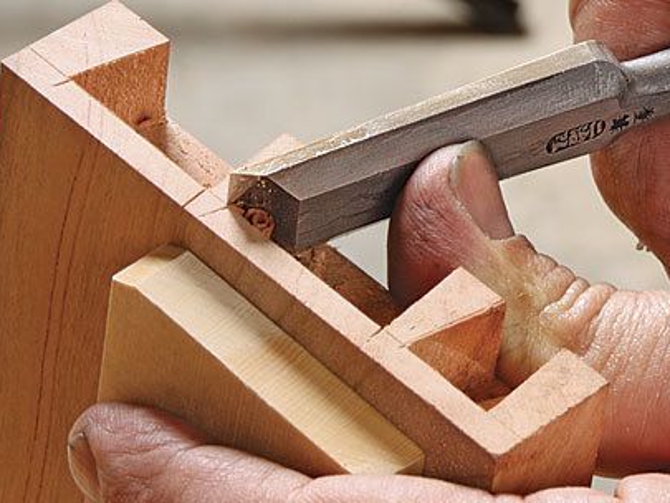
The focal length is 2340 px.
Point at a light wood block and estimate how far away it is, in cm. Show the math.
Position in the image: (235, 373)
Endpoints: (110, 300), (421, 472)
Apparent span = √((421 - 110)² + (472 - 300)²) = 355 px
Physical span ≈ 5.2 cm
Distance = focal length × physical span / apparent span = 2340 × 5.2 / 355 = 34.3 cm
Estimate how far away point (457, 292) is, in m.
0.343
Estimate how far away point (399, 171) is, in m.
0.360
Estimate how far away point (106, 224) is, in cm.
36.2
